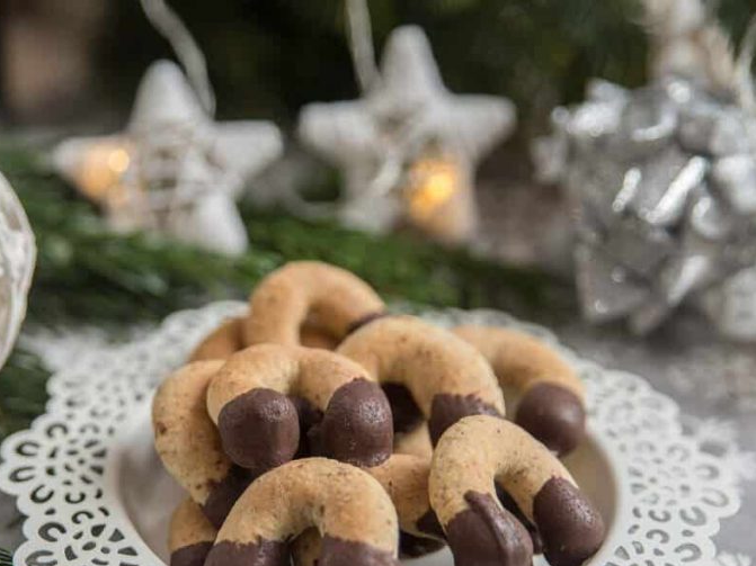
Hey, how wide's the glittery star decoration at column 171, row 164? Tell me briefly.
Probably around 77 mm.
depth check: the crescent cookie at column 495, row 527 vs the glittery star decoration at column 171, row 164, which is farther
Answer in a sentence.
The glittery star decoration is more distant.
